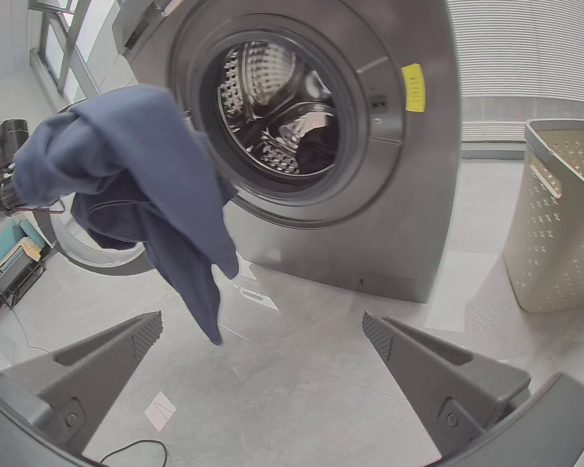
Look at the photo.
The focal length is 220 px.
What is the Euclidean distance between the point at 296,278 and the point at 276,182?
1) 4 centimetres
2) 8 centimetres
3) 17 centimetres
4) 33 centimetres
=> 4)
What is the Euclidean distance between the point at 355,38 and the point at 308,164?
1) 29 centimetres
2) 58 centimetres
=> 1)
What is the Euclidean distance between the point at 180,398 and the point at 197,389?
1) 1 centimetre
2) 6 centimetres
3) 13 centimetres
4) 3 centimetres
=> 2)
What is the depth value of the point at 276,182?
1) 49 centimetres
2) 79 centimetres
=> 1)
Give me the range from the camera to the point at 355,38.
1) 9 centimetres
2) 41 centimetres
3) 4 centimetres
4) 19 centimetres
=> 4)
How far into the scene is the point at 431,135, counting from the camera?
1) 48 centimetres
2) 23 centimetres
=> 2)
